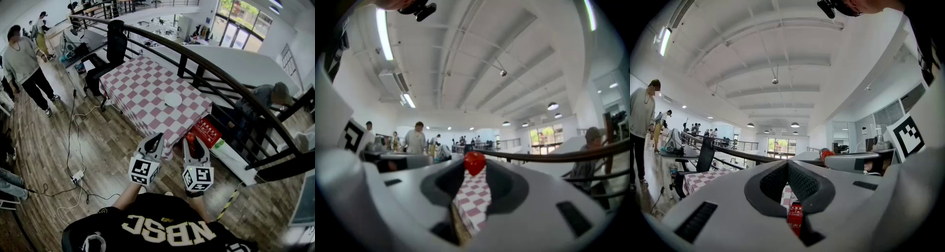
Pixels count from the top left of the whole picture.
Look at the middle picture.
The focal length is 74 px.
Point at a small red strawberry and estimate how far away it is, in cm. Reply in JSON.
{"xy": [474, 163], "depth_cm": 8.0}
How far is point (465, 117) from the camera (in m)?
5.239
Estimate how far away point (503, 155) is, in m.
0.901
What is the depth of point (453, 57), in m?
1.763
